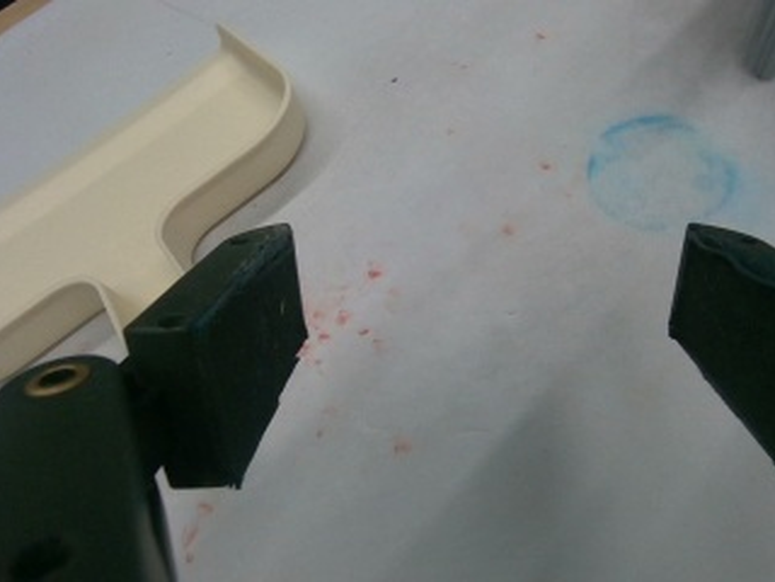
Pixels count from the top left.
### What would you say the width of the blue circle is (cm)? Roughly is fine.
4 centimeters

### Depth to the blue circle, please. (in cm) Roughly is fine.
17 centimeters

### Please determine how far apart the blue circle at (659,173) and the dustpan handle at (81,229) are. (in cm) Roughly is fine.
23 centimeters

